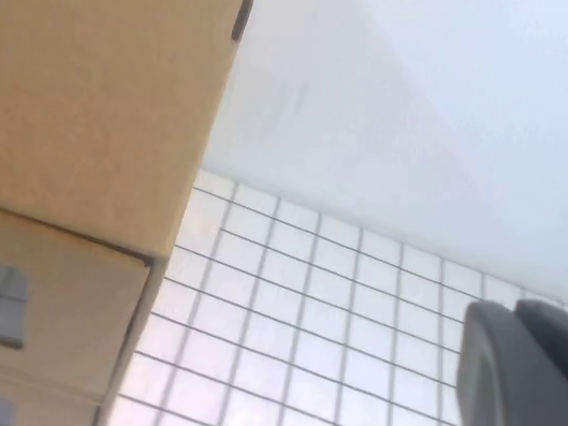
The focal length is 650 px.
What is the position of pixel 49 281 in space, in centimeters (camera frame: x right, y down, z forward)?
(-10.1, 3.0, 27.7)

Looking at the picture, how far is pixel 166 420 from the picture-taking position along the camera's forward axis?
0.509 m

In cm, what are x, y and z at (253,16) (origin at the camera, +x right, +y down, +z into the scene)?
(-2.5, -16.5, 54.9)

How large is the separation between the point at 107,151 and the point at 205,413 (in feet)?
1.089

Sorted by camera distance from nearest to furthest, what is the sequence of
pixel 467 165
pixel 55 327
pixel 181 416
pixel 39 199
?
1. pixel 39 199
2. pixel 55 327
3. pixel 181 416
4. pixel 467 165

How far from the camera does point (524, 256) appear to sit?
70.5cm

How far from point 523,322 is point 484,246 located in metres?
0.623

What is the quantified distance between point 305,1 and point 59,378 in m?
0.348

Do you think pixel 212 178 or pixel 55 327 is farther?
pixel 212 178

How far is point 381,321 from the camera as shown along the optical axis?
643mm

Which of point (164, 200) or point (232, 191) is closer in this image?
point (164, 200)

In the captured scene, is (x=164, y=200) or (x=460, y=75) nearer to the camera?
(x=164, y=200)

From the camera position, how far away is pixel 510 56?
0.537 metres

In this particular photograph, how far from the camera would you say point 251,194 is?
693 millimetres

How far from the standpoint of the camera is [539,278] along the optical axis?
2.376ft

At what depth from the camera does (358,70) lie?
0.570 metres

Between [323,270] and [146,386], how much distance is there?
0.221 m

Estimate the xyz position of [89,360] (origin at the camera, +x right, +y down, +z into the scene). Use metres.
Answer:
(-0.097, 0.074, 0.321)

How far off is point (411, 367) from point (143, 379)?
0.254 metres

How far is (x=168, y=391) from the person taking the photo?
0.524 meters

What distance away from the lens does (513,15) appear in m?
0.510

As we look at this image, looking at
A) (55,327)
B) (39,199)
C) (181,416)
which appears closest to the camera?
(39,199)

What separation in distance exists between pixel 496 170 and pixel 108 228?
1.513 ft
